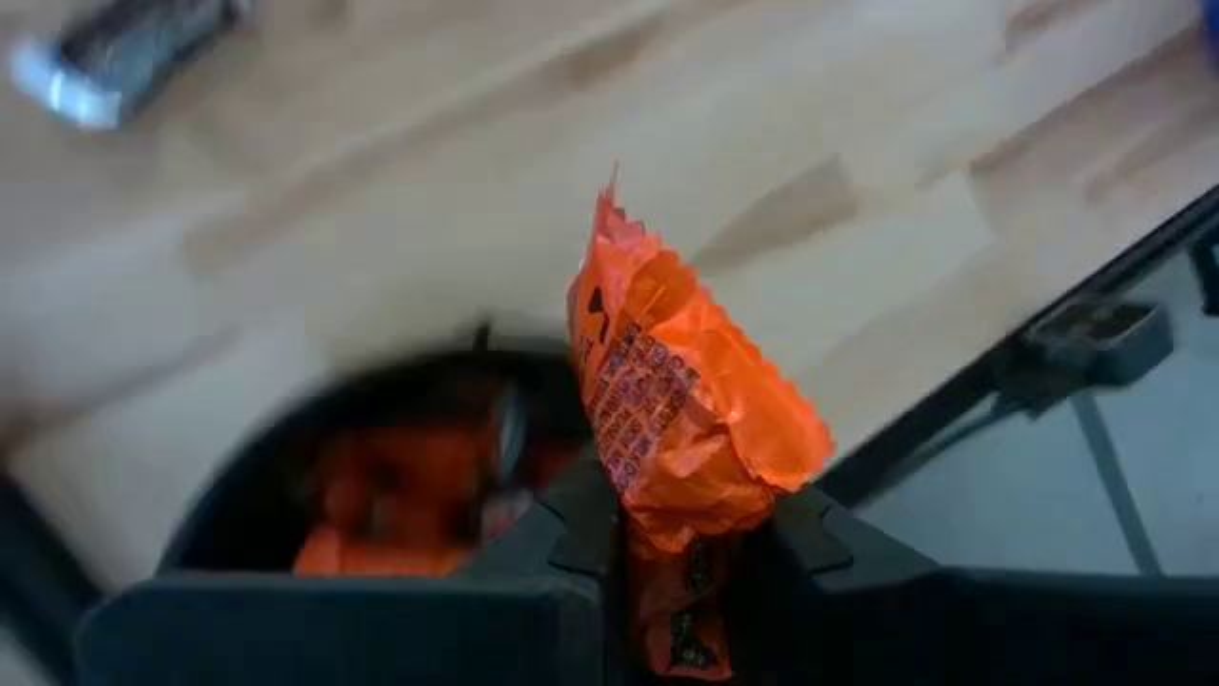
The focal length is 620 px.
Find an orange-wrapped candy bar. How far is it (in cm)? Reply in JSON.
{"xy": [713, 437], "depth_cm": 6.9}
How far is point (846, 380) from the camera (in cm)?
31.0
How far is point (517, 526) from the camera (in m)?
0.07
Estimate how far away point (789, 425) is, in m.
0.07
